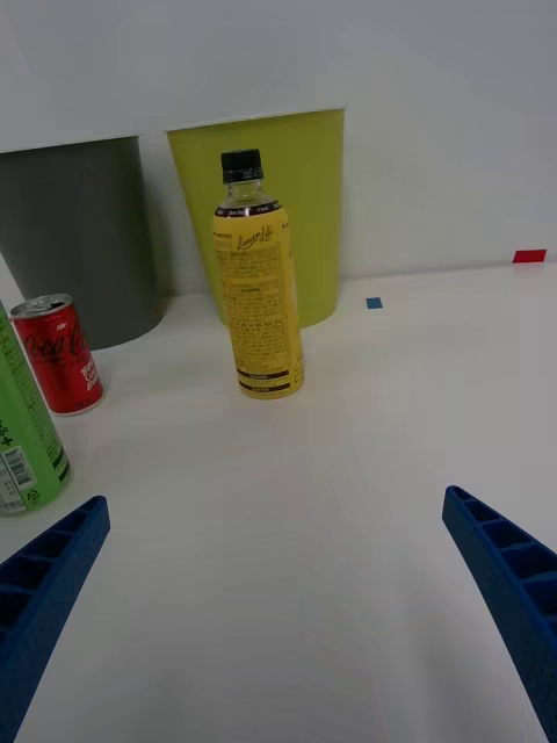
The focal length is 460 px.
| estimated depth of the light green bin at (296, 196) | 46.4 centimeters |
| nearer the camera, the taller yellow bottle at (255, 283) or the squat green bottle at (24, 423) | The squat green bottle |
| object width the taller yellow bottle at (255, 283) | 6.4 centimeters |
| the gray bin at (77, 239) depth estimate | 48.7 centimeters |
